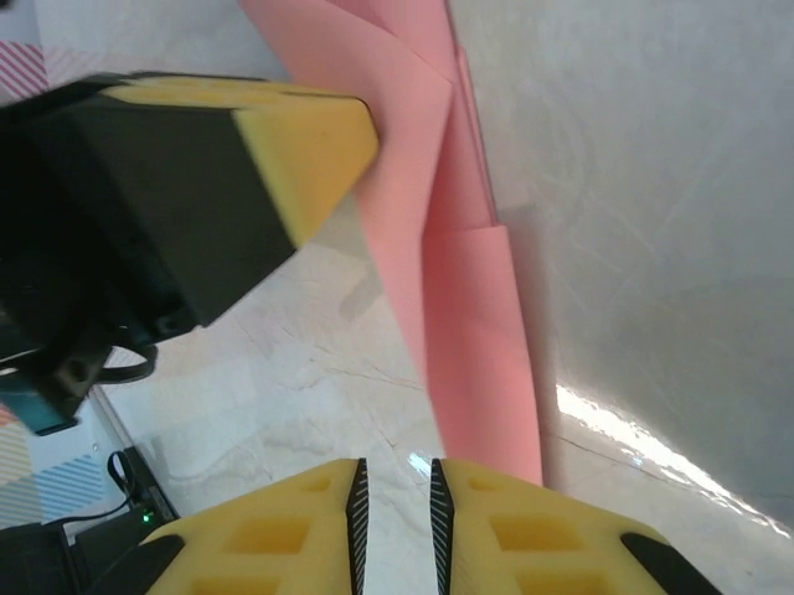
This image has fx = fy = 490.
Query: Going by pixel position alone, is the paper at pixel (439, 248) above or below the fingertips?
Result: above
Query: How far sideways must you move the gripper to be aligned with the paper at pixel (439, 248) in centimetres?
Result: right by 1 centimeter
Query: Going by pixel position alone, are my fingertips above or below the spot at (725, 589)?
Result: above
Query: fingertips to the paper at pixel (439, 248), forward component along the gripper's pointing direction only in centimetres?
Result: 5 centimeters
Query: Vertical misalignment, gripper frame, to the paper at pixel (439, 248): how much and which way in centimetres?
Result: up by 3 centimeters
